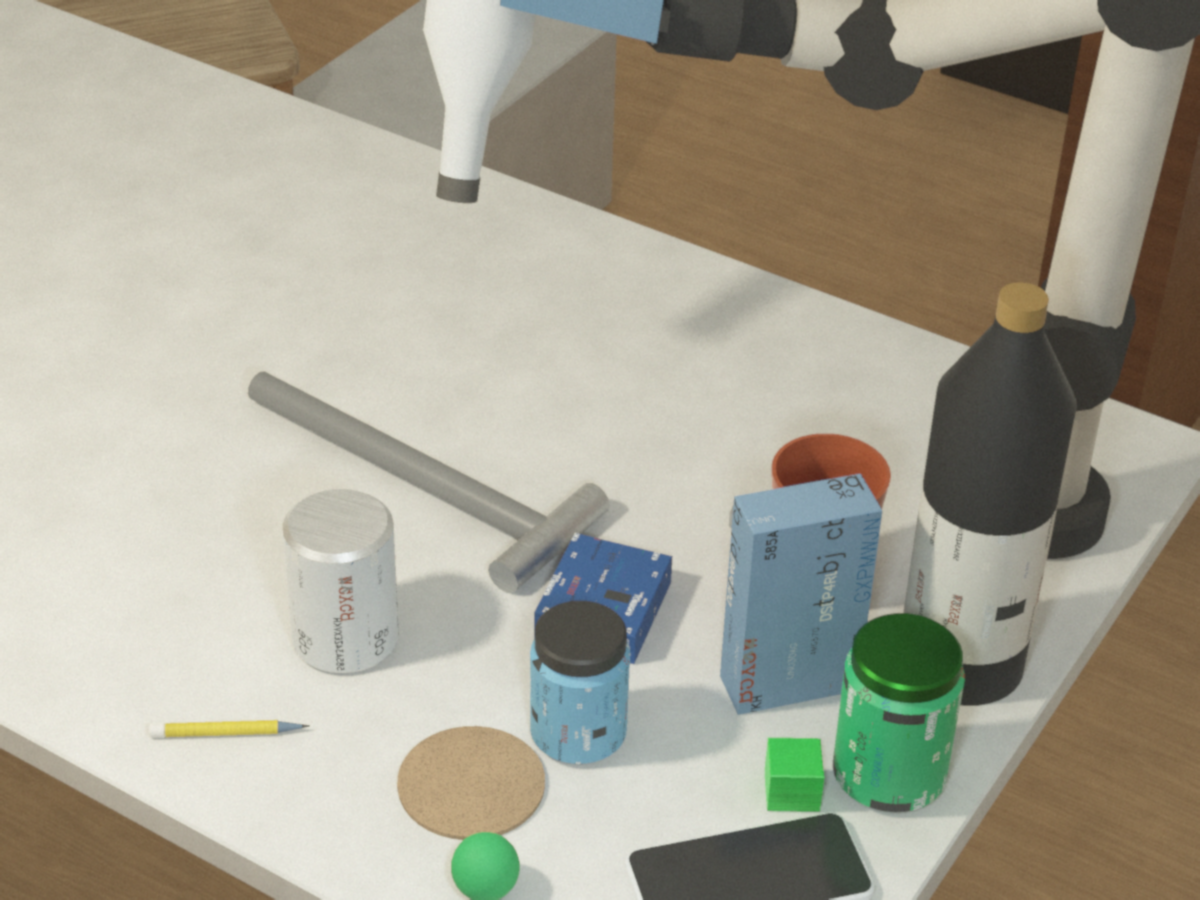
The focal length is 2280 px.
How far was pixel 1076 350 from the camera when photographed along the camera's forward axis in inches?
61.11

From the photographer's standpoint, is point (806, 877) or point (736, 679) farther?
point (736, 679)

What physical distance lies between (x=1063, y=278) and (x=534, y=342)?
1.592ft

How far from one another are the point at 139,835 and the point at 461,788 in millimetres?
1268

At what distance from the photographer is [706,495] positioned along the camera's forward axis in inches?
67.48

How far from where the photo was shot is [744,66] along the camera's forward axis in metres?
4.04

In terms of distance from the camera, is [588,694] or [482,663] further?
[482,663]

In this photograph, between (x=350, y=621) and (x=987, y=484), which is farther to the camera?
(x=350, y=621)

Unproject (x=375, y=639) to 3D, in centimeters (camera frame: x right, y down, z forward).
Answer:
(-15.3, 12.9, 154.7)

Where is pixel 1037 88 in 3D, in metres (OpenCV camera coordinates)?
(0.757, -0.625, 3.937)

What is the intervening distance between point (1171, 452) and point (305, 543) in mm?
694

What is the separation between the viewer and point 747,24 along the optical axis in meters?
1.59

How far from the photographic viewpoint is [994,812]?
2.70 metres

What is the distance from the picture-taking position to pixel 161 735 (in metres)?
1.51

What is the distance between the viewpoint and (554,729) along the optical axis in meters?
1.48

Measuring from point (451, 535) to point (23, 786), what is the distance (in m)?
1.22

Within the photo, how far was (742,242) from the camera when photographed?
361.1 centimetres

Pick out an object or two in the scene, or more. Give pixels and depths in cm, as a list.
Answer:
- phone (756, 864): 142.8 cm
- pen (221, 728): 150.7 cm
